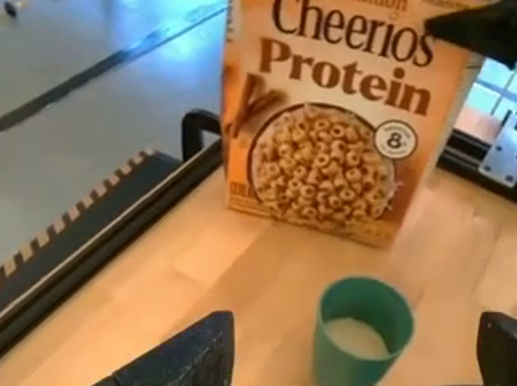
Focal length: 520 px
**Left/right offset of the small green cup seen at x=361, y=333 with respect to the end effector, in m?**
Right: 0.039 m.

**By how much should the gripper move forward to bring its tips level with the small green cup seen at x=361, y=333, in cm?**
32.2 cm.

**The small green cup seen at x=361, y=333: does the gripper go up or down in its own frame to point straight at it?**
Down.

